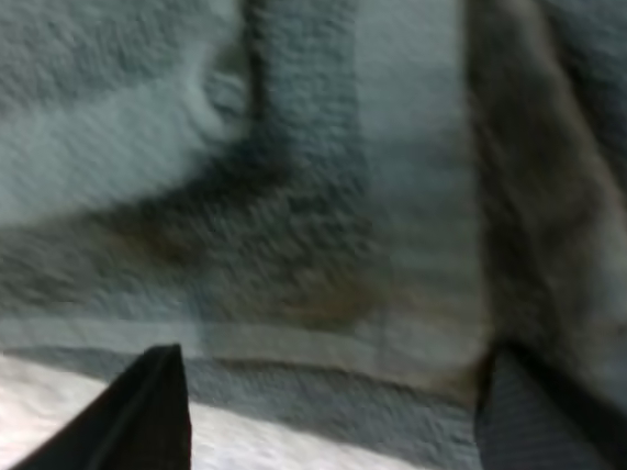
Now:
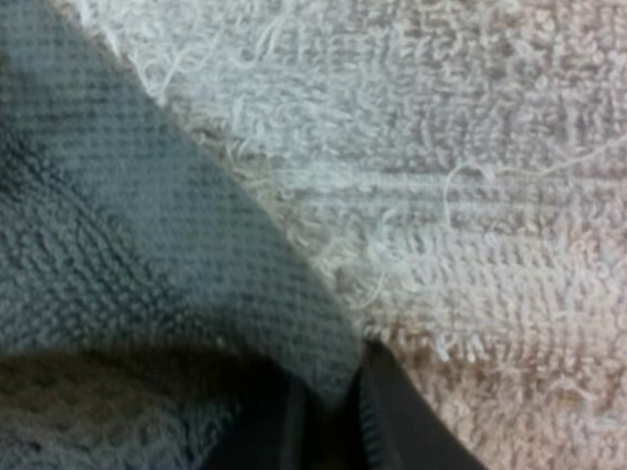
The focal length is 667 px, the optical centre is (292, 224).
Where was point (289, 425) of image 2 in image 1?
on the gripper
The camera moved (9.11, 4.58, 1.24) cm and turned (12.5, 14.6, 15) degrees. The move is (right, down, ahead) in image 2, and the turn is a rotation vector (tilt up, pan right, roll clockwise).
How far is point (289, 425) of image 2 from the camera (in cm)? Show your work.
Match in image 1: it moves with the camera, so can't triangulate
Estimated depth ≈ 8.7 cm
